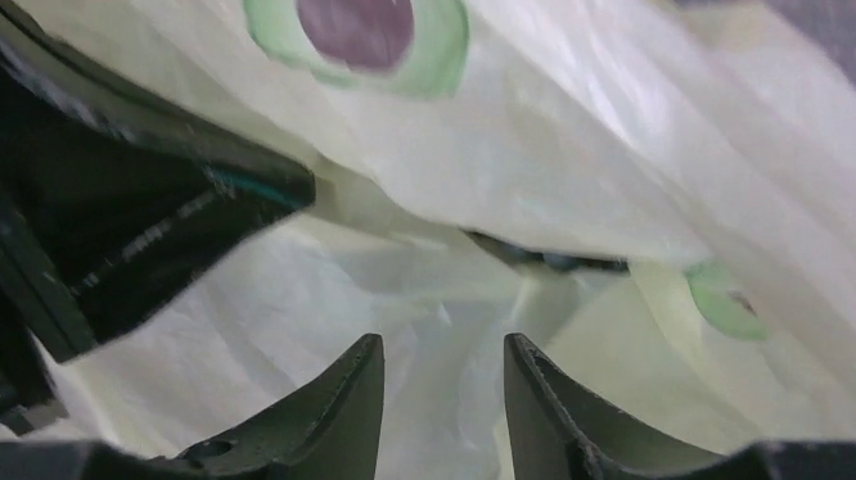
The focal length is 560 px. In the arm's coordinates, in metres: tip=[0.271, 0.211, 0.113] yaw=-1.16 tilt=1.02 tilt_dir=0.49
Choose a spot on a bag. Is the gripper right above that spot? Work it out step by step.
Bag: at (721, 131)
Going straight down, the gripper lands at: (475, 347)
Error right in the picture ≈ 0.097 m
Error up in the picture ≈ 0.080 m
Picture right, in the arm's axes = (cos(yaw), sin(yaw)) = (cos(-1.16), sin(-1.16)) = (0.399, -0.917)
Picture up, in the arm's axes = (-sin(yaw), cos(yaw)) = (0.917, 0.399)
Move = error right × picture right + error up × picture up = 0.097 × (0.399, -0.917) + 0.080 × (0.917, 0.399) = (0.112, -0.057) m
Goal = tip + move = (0.271, 0.211) + (0.112, -0.057) = (0.383, 0.154) m
Length of the move = √(0.112² + (-0.057)²) = 0.126 m
Lined up (within 0.02 m)? 0.126 ≥ 0.02, so no
